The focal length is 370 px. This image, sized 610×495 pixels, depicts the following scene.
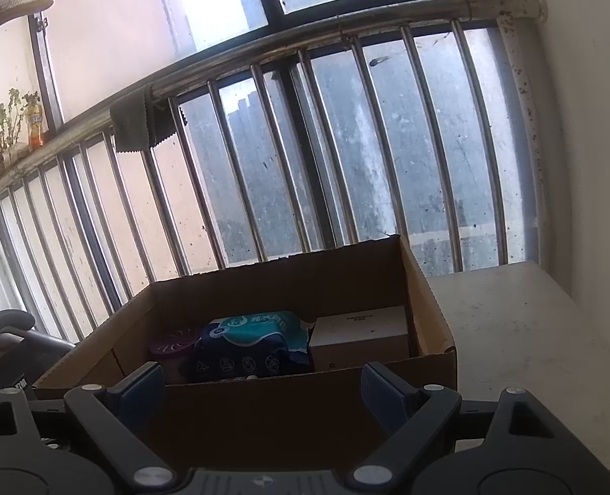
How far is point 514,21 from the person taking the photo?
60.2cm

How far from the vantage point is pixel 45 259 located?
1.122m

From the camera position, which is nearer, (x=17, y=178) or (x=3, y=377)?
(x=3, y=377)

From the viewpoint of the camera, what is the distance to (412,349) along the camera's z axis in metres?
0.320

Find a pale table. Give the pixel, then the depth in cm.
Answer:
(519, 337), 32.8 cm

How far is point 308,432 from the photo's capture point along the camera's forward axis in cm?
17.7

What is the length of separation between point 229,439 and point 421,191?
72.3 cm

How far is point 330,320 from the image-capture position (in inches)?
14.81

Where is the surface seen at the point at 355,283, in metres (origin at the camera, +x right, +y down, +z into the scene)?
(0.052, 0.036, 0.381)

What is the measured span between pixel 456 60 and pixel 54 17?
1.256 m

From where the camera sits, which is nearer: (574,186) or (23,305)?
(574,186)

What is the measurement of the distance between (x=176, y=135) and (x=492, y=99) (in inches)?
29.17

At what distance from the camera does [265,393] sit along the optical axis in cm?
18.1

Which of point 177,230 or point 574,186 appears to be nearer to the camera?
point 574,186

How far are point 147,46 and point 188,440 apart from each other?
1060 millimetres

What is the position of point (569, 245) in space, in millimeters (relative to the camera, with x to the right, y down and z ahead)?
(632, -21, 735)

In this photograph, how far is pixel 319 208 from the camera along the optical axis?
886 mm

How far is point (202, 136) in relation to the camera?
34.43 inches
